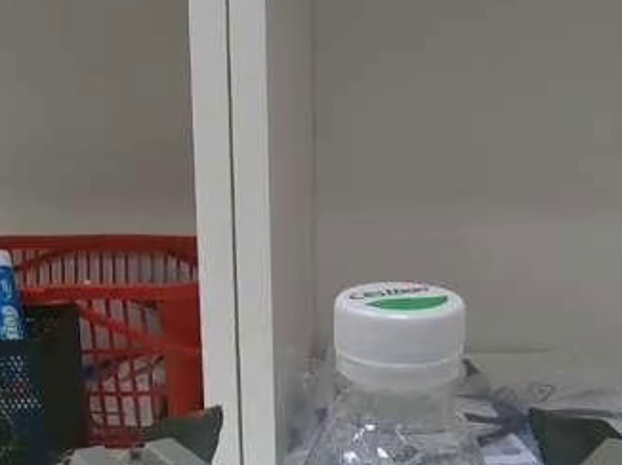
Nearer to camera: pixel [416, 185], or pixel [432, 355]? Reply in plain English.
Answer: Pixel [432, 355].
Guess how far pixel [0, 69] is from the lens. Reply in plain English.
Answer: Looks like 62.8 cm.
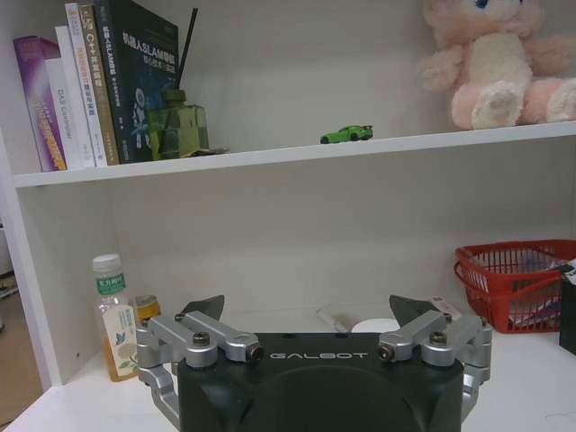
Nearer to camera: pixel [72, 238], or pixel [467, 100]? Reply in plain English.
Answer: Pixel [467, 100].
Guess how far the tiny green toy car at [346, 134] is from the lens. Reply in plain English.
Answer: Looks like 52.1 cm.
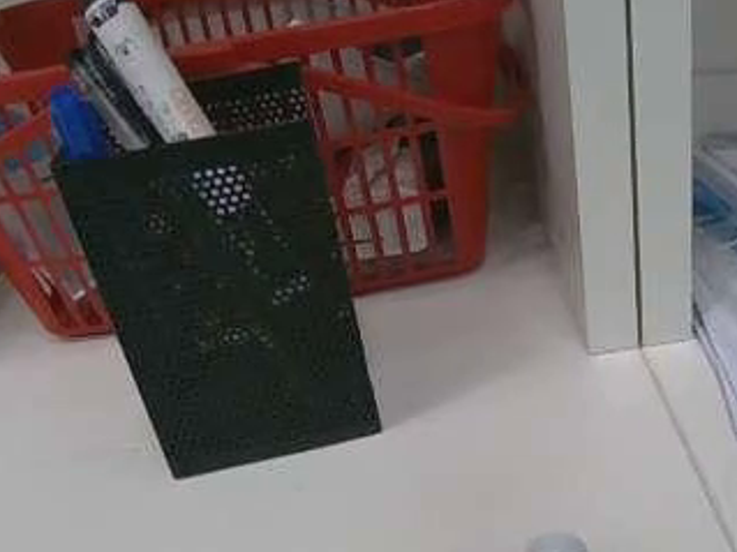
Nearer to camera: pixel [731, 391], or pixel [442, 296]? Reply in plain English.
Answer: Pixel [731, 391].
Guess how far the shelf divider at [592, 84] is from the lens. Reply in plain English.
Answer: Looks like 28.1 cm.
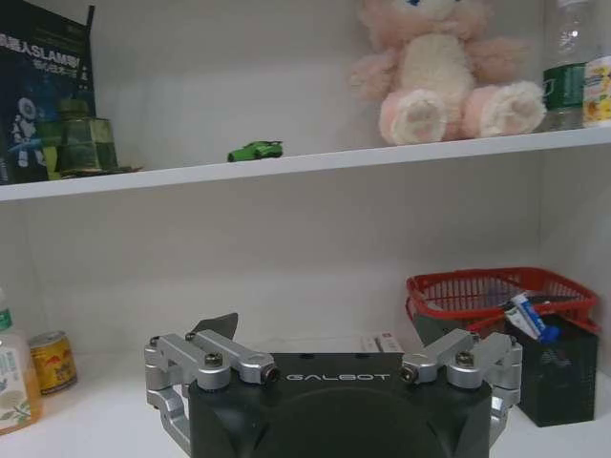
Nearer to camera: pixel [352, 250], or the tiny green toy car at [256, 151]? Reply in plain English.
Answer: The tiny green toy car at [256, 151].
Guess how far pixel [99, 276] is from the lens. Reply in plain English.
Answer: Looks like 73.1 cm.
